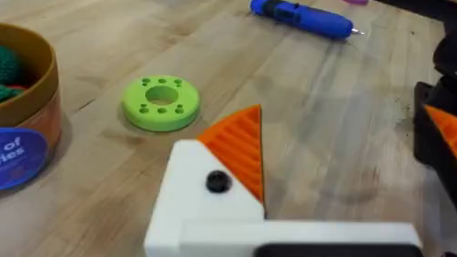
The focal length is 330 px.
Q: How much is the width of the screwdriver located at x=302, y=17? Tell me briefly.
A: Roughly 1.8 inches.
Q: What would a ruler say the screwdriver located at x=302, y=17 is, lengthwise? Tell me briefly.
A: around 9.8 inches
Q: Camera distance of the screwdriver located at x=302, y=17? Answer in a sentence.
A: It's about 25.4 inches away.
